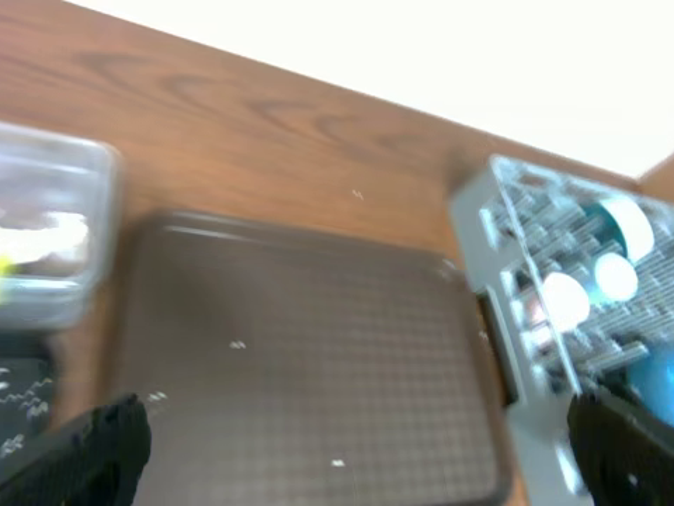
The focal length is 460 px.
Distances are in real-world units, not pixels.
The distance separating the spot at [509, 347] and the spot at [487, 300] is roughly 3 inches.
The depth at the spot at [340, 139] is 26 inches.
The spot at [55, 352] has a depth from the camera of 15 inches.
Seen from the camera, the spot at [200, 176] lies at a depth of 20 inches.
For the spot at [143, 387] versus the spot at [487, 300], closer to the camera is the spot at [143, 387].
